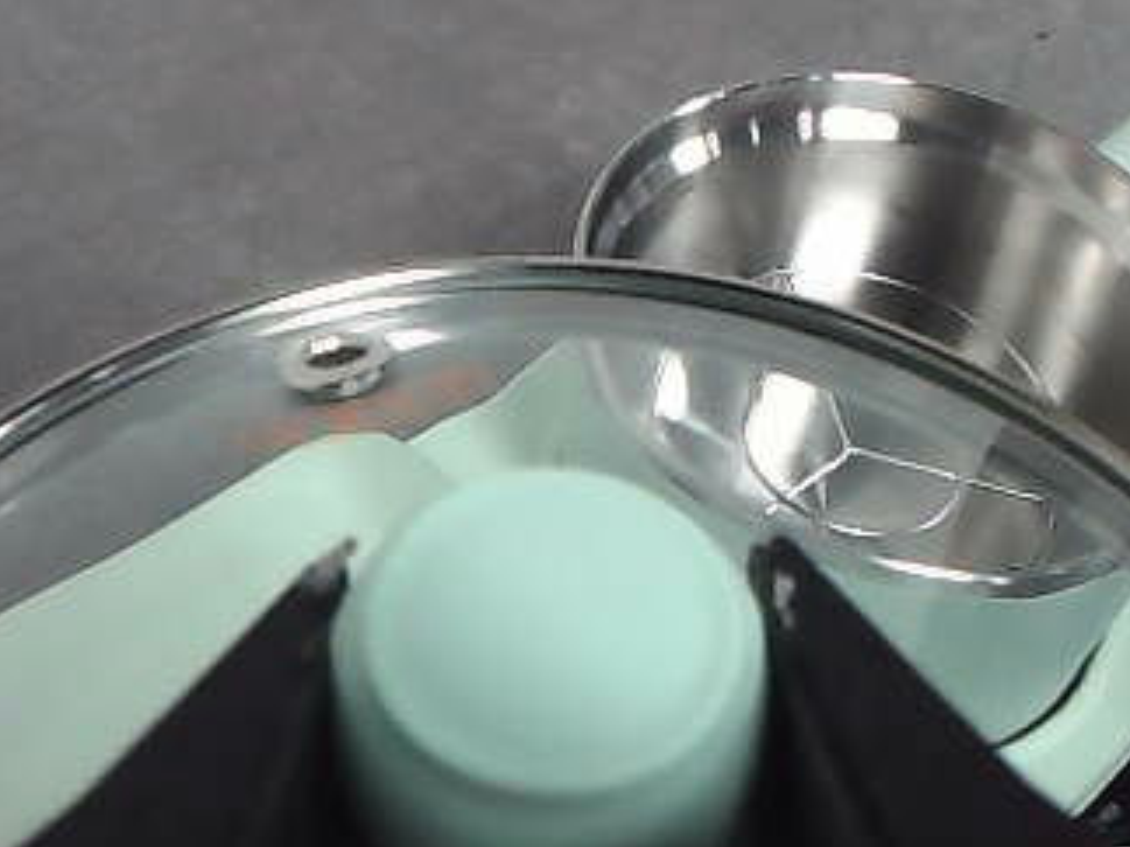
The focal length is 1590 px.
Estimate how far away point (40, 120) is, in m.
0.604
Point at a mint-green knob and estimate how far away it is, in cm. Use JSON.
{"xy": [551, 649], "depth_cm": 10.7}
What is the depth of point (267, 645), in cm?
10.4
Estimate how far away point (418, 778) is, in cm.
10.2
